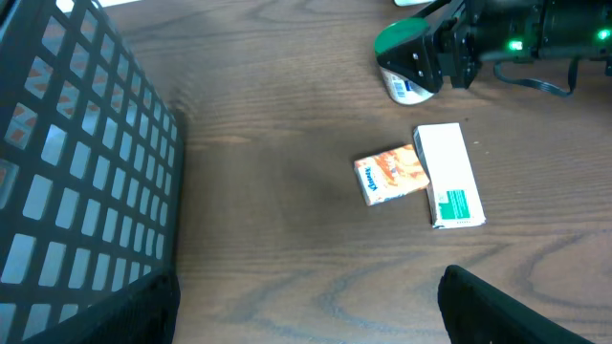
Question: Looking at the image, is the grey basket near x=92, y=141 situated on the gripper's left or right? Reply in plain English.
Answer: The lateral correction needed for the grey basket near x=92, y=141 is to the left.

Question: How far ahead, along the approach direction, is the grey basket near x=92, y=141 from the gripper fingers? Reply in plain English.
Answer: To be level with the grey basket near x=92, y=141, the gripper must still advance 15.2 cm.

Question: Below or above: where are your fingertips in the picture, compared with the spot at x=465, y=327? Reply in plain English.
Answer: In the picture, the fingertips are above the spot at x=465, y=327.

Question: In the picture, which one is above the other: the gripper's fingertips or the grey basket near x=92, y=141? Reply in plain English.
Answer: In the picture, the grey basket near x=92, y=141 is above the gripper's fingertips.

